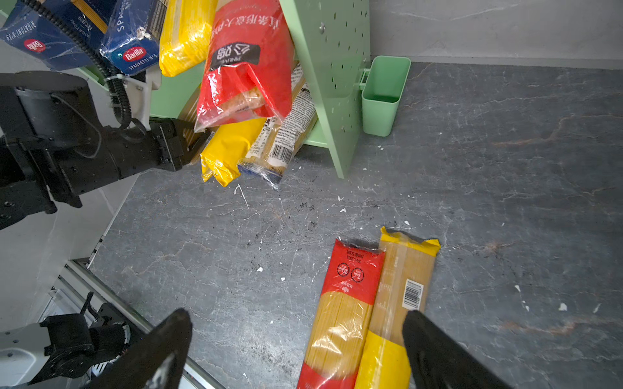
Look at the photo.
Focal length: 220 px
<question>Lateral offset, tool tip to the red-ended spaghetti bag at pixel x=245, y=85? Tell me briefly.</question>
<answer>Should be 4.3 cm left.</answer>
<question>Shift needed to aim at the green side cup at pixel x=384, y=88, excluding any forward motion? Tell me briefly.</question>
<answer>Shift 16.0 cm right and 7.2 cm up.</answer>
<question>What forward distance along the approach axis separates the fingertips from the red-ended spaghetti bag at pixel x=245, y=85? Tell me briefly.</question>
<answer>About 11.7 cm.</answer>
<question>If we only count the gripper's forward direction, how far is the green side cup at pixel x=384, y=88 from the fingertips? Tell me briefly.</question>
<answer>40.7 cm.</answer>
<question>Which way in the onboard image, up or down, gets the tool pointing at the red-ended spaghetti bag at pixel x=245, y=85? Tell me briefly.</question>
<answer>I'd say up.</answer>
